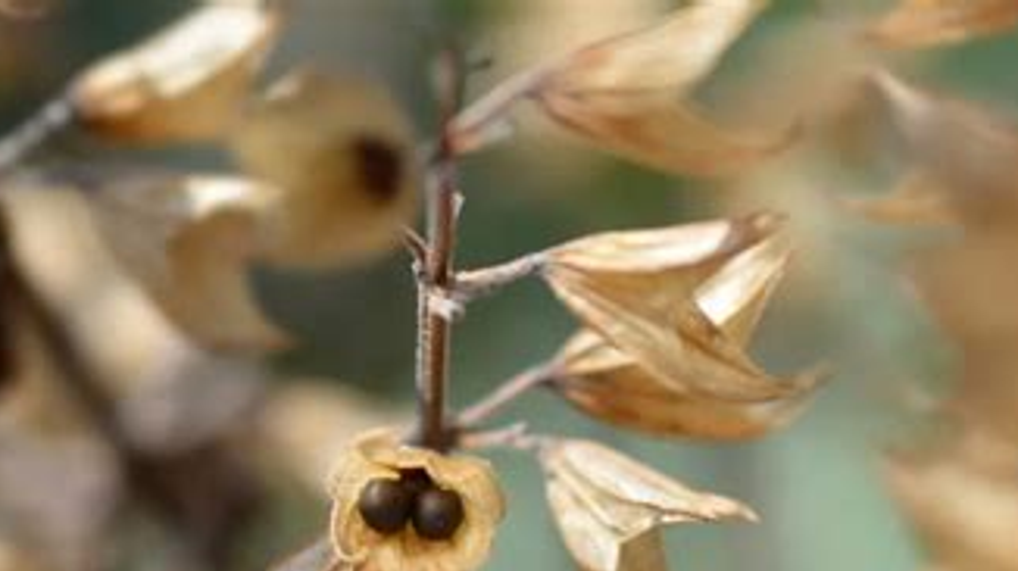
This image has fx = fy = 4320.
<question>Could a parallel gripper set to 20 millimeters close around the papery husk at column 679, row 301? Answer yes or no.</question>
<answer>Yes.</answer>
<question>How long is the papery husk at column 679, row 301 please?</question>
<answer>Best guess, 11 millimeters.</answer>
